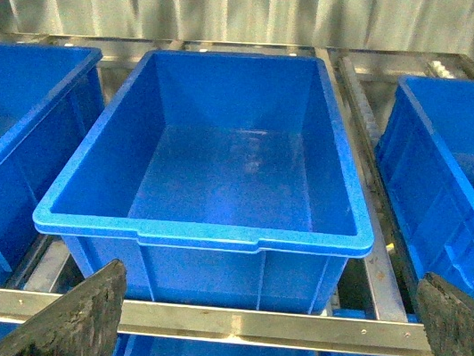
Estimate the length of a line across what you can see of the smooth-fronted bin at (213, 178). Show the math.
Real size ≈ 34.0 cm
Opposite edges: (66, 166), (360, 189)
Size in the image = √((360 − 66)² + (189 − 166)²) = 295 px
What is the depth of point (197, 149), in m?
0.76
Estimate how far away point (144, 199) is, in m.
0.63
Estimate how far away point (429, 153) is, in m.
0.50
